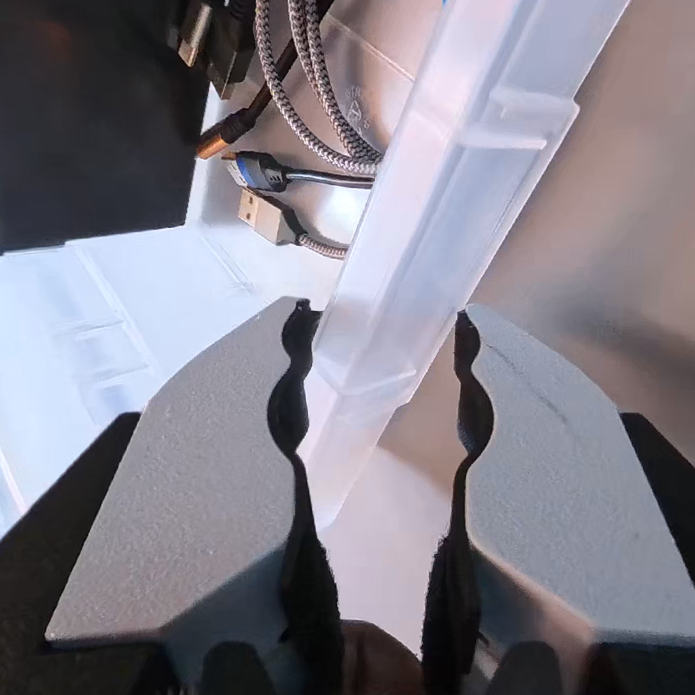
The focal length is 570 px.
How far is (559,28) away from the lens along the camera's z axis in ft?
0.303

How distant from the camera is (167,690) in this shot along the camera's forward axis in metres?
0.064

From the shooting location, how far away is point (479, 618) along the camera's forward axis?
0.241ft

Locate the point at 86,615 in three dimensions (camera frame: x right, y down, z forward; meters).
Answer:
(-0.029, 0.030, 0.066)

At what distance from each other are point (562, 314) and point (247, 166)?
0.120 meters

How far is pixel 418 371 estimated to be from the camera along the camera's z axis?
14.1 centimetres

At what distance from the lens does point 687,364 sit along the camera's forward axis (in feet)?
0.383

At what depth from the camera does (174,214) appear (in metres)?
0.229

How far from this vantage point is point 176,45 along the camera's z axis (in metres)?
0.189

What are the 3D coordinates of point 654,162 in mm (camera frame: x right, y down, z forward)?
(63, -37, 114)

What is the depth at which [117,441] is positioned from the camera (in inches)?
3.56

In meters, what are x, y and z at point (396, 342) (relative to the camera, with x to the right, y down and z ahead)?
(0.012, -0.001, 0.128)

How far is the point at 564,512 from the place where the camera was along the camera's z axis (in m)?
0.074
